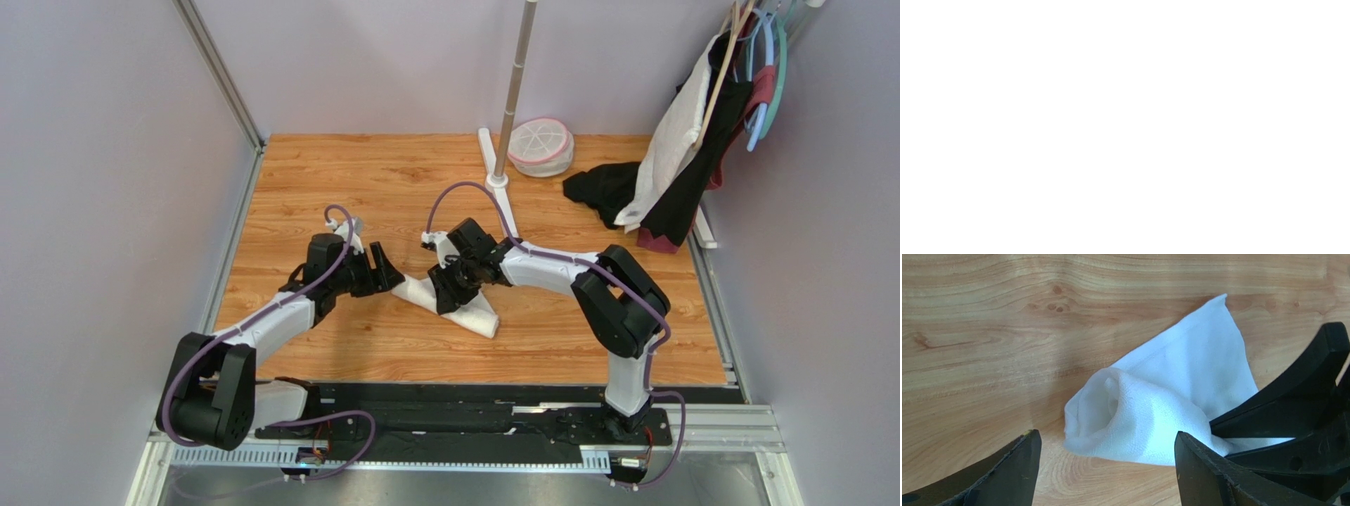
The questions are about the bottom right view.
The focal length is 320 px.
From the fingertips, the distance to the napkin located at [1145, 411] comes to 3.8 cm.
